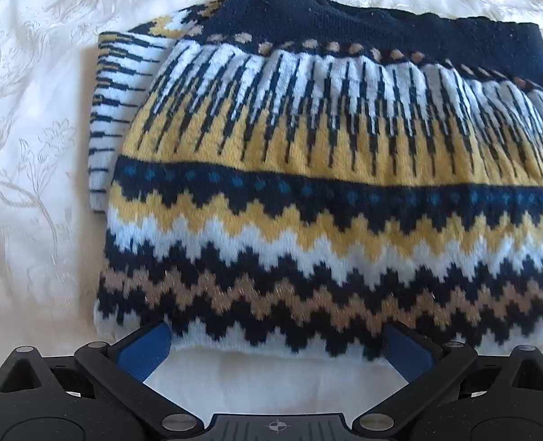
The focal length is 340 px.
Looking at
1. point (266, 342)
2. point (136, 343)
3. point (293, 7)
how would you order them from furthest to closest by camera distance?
point (293, 7) > point (266, 342) > point (136, 343)

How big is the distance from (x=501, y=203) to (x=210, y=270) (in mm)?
153

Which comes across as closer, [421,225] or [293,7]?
[421,225]

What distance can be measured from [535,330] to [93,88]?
0.306 metres

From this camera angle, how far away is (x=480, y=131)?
0.168 m

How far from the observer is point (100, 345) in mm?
89

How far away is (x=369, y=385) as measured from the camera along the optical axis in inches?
4.93

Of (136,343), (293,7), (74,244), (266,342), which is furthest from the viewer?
(293,7)

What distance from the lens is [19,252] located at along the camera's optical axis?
14.8 cm

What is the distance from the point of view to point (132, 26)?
21.2 cm

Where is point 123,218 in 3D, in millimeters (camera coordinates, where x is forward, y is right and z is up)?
(148, -70, 2)

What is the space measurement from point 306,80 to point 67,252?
163mm

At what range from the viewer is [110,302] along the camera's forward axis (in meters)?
0.137

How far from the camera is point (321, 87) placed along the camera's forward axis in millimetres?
179

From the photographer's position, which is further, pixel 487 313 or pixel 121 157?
pixel 121 157

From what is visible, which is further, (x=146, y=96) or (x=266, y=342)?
(x=146, y=96)

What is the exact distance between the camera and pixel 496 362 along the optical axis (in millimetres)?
72

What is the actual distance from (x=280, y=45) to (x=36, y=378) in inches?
8.37

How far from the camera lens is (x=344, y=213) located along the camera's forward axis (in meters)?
0.152

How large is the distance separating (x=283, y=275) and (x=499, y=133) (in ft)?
0.519

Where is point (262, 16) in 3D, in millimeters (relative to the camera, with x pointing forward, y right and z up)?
(204, -7, 144)

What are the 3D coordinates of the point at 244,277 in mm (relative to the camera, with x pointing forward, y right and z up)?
(141, -12, -24)

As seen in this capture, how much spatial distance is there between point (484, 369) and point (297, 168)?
4.67 inches
